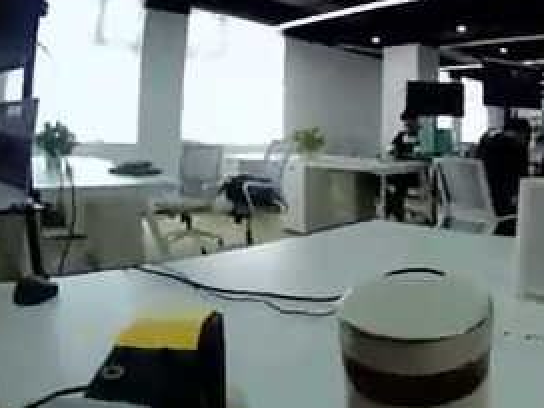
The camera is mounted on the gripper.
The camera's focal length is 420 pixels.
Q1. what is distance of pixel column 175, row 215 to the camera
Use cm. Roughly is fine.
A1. Pixel column 175, row 215 sits about 380 cm away.

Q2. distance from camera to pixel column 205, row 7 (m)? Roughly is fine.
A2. It's roughly 5.33 m from the lens.

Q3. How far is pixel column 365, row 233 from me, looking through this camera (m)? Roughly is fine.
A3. Depth: 1.26 m.

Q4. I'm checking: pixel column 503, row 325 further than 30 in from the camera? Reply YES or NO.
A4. NO

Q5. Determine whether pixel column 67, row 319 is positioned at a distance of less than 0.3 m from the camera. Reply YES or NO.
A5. NO

